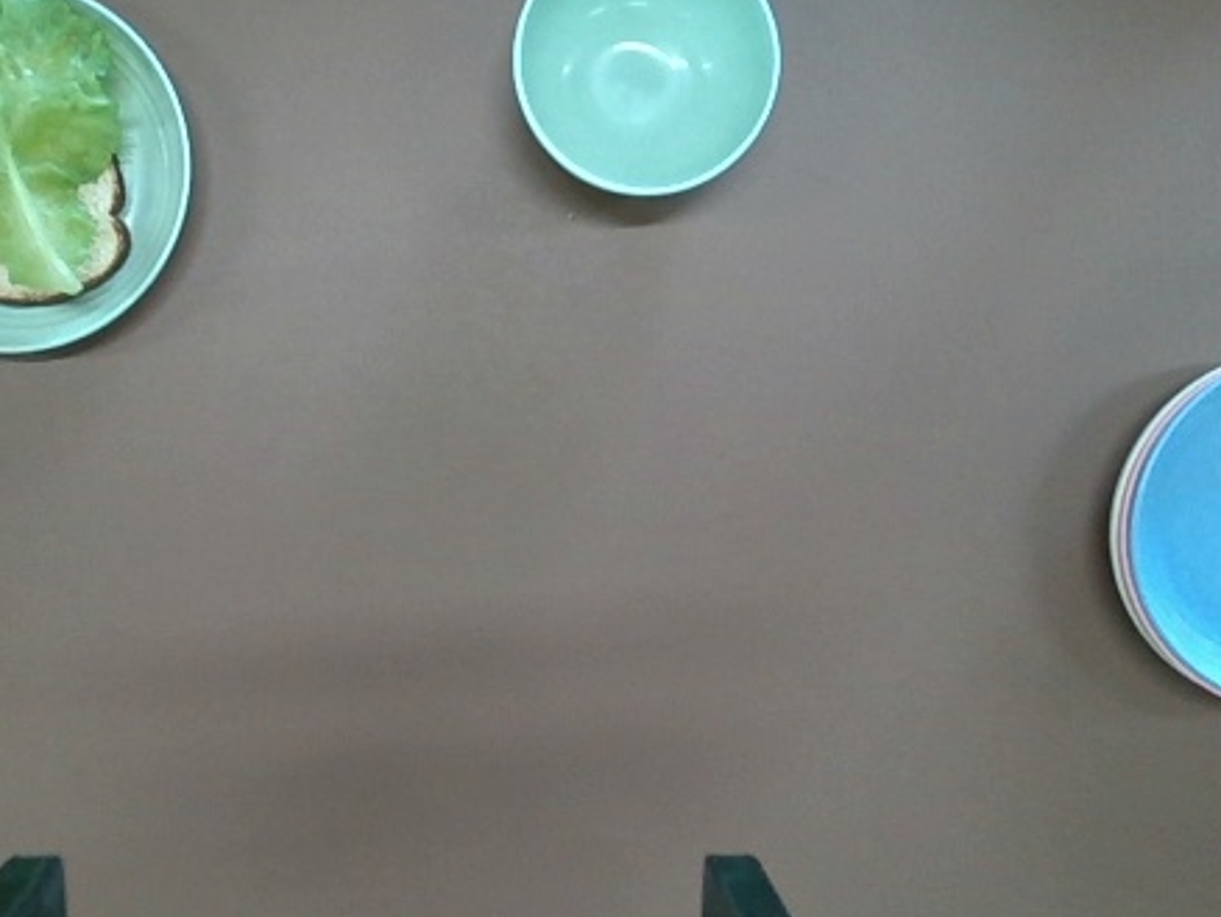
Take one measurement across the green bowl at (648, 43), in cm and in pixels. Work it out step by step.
True span ≈ 13.6 cm
Edges: (514, 59), (779, 59)
Span in the image = 779 - 514 = 265 px
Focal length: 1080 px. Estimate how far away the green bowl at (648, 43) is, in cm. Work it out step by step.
Depth = focal length × true span / span in the image = 1080 × 13.6 / 265 = 55.4 cm
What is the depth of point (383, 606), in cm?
61.4
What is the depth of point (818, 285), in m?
0.601
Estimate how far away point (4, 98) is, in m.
0.567
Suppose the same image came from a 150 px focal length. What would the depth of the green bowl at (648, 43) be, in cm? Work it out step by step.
Depth = focal length × true span / span in the image = 150 × 13.6 / 265 = 7.7 cm
